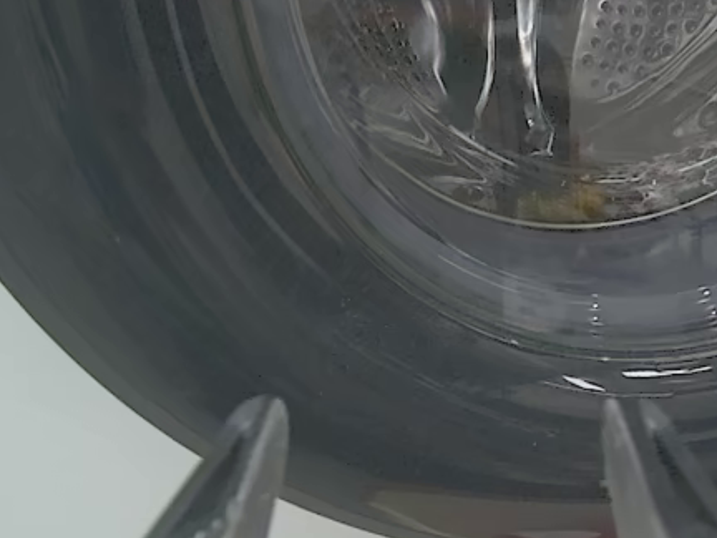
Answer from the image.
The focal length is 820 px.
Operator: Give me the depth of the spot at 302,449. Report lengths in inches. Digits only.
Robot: 11.6
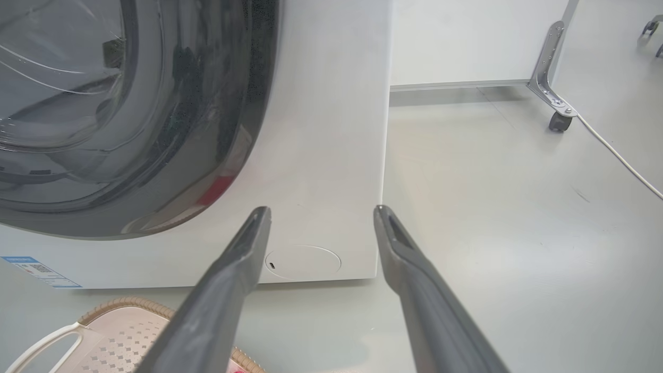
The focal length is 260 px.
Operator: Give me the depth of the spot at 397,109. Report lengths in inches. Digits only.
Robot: 31.7
